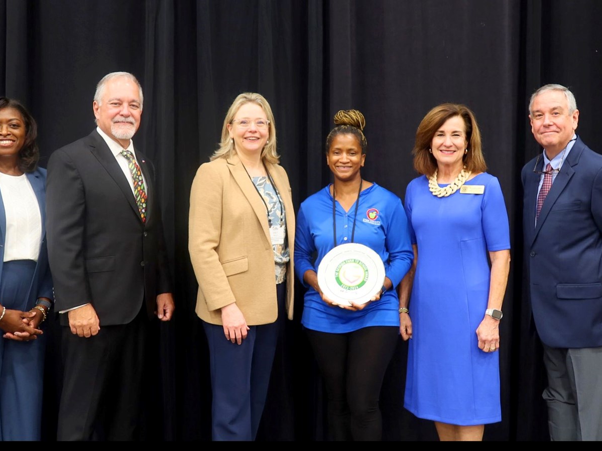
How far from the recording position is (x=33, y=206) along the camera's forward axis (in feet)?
7.64

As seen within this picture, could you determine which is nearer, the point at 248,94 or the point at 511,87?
the point at 248,94

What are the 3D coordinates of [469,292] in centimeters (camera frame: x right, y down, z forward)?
(68, 27, 236)

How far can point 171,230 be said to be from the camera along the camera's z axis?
9.65ft

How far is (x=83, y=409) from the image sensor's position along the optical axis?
216 cm

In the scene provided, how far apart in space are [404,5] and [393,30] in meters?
0.15

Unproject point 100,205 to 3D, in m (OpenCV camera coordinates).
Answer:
(-0.78, -0.08, 2.17)

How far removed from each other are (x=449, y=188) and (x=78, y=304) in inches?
61.0

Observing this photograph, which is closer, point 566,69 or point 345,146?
point 345,146

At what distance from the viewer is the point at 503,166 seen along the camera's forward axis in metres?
3.10

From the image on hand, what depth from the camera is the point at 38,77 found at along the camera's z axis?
9.80 feet

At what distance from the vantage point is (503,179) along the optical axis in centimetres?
310

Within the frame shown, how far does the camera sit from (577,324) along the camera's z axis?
245 cm

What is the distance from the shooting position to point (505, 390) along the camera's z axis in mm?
3136

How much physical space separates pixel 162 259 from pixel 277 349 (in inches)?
35.4

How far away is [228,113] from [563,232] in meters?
1.52

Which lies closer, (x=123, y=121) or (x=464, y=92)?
(x=123, y=121)

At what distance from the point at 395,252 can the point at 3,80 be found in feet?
7.31

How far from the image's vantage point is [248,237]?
2.31m

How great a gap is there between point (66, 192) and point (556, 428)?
7.54ft

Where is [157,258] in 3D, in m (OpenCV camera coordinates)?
(-0.63, 0.14, 2.45)
